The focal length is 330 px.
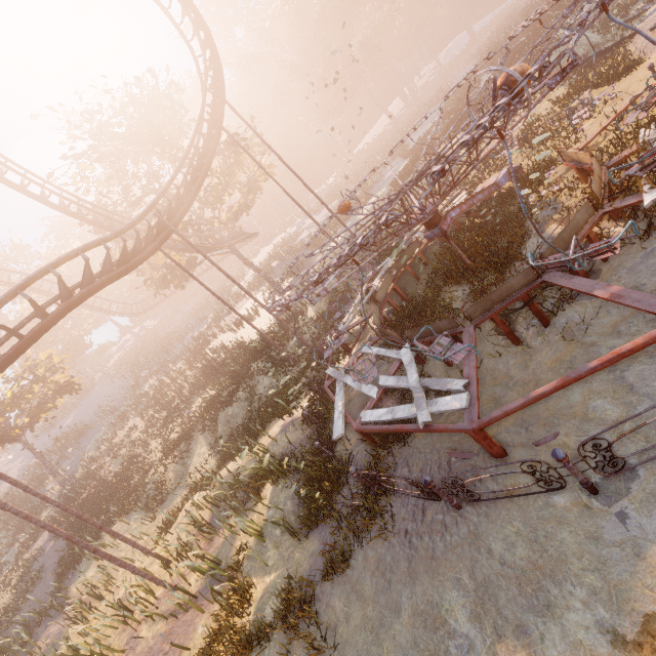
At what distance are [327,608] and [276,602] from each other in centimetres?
177

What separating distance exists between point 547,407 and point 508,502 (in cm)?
184

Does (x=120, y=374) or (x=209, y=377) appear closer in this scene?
(x=209, y=377)

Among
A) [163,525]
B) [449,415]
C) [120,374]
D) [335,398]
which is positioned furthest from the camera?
[120,374]

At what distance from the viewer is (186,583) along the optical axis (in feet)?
34.7

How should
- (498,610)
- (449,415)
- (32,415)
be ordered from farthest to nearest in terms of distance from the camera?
(32,415) > (449,415) > (498,610)

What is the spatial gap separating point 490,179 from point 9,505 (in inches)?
721

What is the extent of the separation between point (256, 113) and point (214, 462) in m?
53.1

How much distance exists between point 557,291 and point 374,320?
4948 mm

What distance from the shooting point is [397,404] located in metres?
8.83

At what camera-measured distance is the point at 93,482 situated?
82.7 feet

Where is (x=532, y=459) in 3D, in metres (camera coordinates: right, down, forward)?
(2.70, 1.74, 4.33)

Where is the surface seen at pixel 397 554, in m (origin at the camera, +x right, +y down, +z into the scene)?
(1.25, 4.08, 5.92)

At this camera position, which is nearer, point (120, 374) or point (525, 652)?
point (525, 652)

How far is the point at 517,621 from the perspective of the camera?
13.4ft

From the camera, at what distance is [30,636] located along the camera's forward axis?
1487 cm

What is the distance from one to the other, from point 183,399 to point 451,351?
26.1 metres

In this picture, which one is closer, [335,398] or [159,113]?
[335,398]

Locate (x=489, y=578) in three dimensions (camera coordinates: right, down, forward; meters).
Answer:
(2.27, 3.53, 4.62)

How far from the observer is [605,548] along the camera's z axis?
13.0 feet

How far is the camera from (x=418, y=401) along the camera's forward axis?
6633 mm

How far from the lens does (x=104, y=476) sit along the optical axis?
2534 cm

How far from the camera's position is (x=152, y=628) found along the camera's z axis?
963 cm
